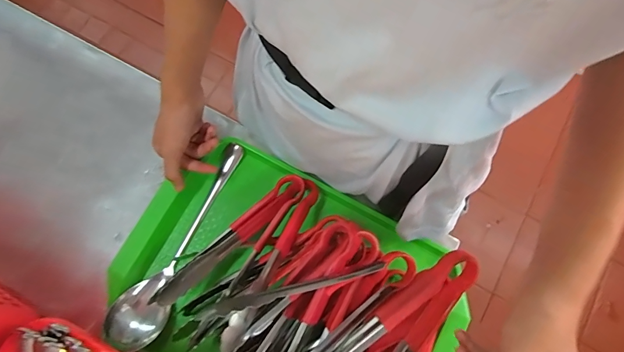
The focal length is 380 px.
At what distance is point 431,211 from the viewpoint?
0.446 meters

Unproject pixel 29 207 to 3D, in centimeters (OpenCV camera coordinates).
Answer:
(-40.0, 4.5, 53.4)

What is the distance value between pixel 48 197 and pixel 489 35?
584mm

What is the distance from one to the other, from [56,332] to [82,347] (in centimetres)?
3.1

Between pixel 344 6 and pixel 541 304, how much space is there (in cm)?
27.2

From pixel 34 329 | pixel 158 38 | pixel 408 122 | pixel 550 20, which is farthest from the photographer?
pixel 158 38

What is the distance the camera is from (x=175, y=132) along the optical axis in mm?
455

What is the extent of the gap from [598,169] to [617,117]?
1.76 inches

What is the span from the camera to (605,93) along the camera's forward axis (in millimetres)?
314

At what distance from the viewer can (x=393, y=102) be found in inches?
11.24

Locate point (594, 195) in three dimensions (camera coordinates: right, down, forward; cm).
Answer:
(22.9, 1.6, 30.6)

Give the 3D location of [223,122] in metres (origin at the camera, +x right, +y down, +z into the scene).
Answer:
(-0.139, -0.083, 0.590)

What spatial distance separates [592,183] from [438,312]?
0.187 meters

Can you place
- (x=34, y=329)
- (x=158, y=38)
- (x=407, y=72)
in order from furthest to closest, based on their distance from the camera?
1. (x=158, y=38)
2. (x=34, y=329)
3. (x=407, y=72)

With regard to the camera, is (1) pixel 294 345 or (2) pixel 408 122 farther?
(1) pixel 294 345

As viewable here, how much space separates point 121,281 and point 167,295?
0.080 meters

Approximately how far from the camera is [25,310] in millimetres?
459

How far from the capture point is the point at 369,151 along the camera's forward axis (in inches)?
14.52

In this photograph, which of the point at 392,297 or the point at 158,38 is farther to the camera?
the point at 158,38

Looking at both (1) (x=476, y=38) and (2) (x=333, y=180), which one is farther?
(2) (x=333, y=180)

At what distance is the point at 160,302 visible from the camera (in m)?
0.432

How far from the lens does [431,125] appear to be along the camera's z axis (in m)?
0.296

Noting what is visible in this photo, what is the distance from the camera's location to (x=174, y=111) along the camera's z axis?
448mm
